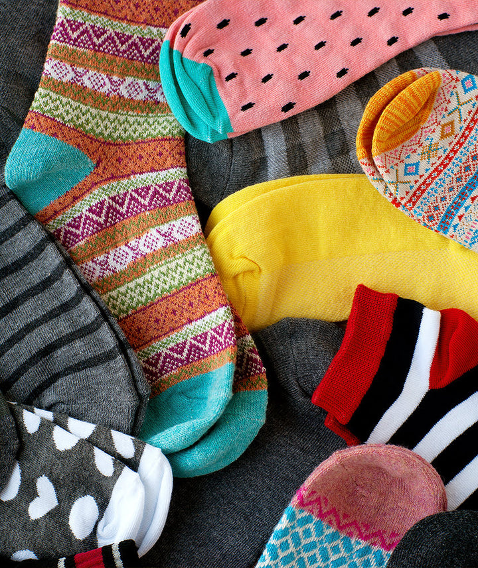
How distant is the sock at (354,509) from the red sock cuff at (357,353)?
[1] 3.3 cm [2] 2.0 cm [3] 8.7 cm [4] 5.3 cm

3

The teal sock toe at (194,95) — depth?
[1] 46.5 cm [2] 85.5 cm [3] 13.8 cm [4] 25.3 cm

1

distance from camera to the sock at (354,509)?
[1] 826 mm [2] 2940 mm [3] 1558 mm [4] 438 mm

4

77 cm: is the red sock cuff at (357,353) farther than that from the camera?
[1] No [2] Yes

1

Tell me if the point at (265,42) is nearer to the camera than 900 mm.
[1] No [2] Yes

2

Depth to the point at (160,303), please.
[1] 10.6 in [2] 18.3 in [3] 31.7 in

2

